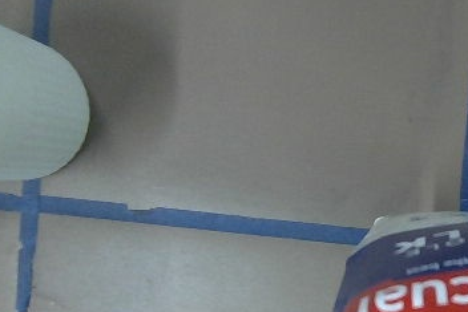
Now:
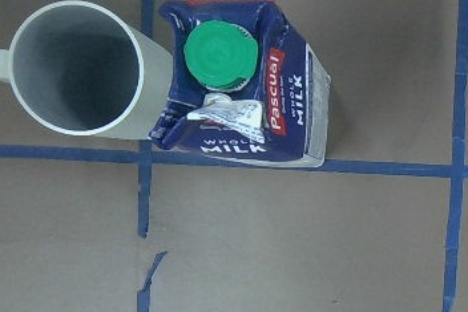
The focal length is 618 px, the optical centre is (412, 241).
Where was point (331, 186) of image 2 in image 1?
[285, 258]
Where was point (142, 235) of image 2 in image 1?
[22, 311]
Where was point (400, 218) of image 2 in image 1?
hidden
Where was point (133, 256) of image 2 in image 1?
out of view
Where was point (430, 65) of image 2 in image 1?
[433, 96]
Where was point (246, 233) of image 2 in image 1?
out of view
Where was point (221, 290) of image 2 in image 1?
out of view
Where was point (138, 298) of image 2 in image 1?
out of view
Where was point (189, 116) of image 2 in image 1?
out of view
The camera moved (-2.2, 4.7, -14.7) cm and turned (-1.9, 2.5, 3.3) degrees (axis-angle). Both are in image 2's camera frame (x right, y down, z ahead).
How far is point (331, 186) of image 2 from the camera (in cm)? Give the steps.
In image 1: (285, 258)
Lens distortion: small
Corrected for the turn = (285, 258) rotated by (1.9, -2.5, -3.3) degrees = (257, 246)
Disparity in x = 257 − 331 = -74 px
Pixels from centre = 257 − 412 = -155 px
Depth = (focal length × move right − pixels from centre × move ahead) ÷ disparity = (618 × (-2.2) − (-155) × (-14.7)) ÷ (-74) = (-1359.6 − 2278.5) ÷ (-74) = -3638.1 ÷ (-74) = 49.2 cm
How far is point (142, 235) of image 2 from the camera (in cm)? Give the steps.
In image 1: (22, 311)
Lens distortion: small
Corrected for the turn = (22, 311) rotated by (1.9, -2.5, -3.3) degrees = (-11, 316)
Disparity in x = -11 − 142 = -153 px
Pixels from centre = -11 − 412 = -423 px
Depth = (focal length × move right − pixels from centre × move ahead) ÷ disparity = (618 × (-2.2) − (-423) × (-14.7)) ÷ (-153) = (-1359.6 − 6218.1) ÷ (-153) = -7577.7 ÷ (-153) = 49.5 cm
